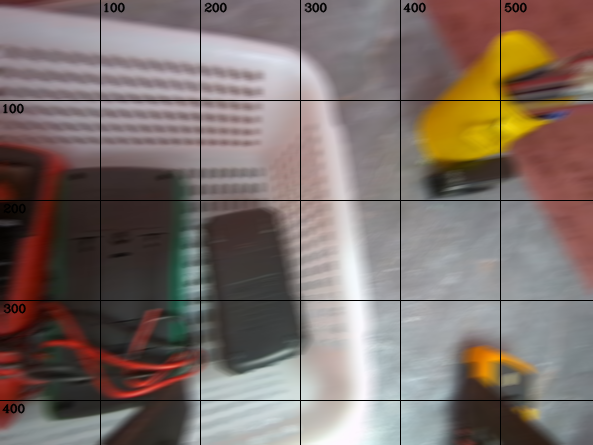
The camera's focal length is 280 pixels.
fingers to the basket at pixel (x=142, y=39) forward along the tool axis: 6.2 in
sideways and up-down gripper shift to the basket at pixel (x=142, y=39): 4.7 in to the left, then 4.3 in up
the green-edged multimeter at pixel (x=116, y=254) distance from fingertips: 7.8 in
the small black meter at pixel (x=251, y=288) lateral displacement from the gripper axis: 2.3 in to the left
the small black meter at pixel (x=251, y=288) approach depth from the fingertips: 4.6 in
